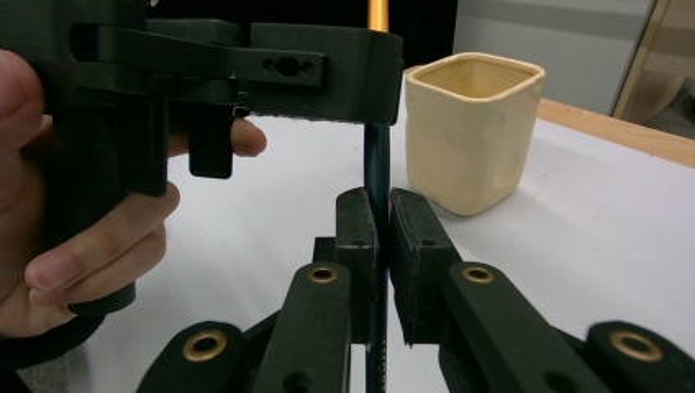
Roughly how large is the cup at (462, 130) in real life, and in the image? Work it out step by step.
True size ≈ 13.4 cm
Opposite edges: (444, 207), (481, 53)
Size in the image = √((481 − 444)² + (207 − 53)²) = 158 px
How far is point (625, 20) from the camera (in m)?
1.116
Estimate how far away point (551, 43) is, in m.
1.295
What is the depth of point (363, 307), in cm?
7.4
